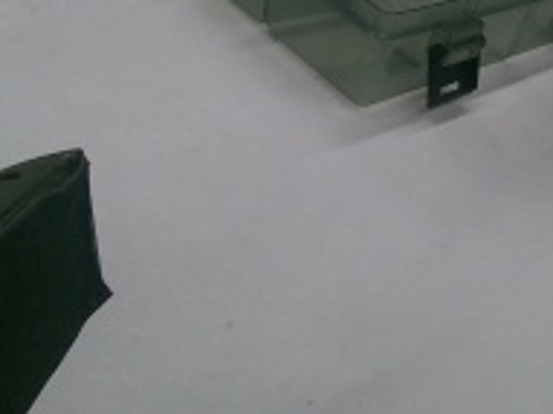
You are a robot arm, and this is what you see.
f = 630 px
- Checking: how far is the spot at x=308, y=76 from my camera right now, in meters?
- Roughly 0.25m
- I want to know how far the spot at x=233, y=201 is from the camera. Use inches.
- Roughly 8in
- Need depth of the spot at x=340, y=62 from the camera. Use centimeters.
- Roughly 24cm
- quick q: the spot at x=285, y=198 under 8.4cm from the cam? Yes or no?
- No
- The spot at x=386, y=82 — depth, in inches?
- Roughly 9in
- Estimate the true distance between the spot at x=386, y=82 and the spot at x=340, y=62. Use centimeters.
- Roughly 2cm
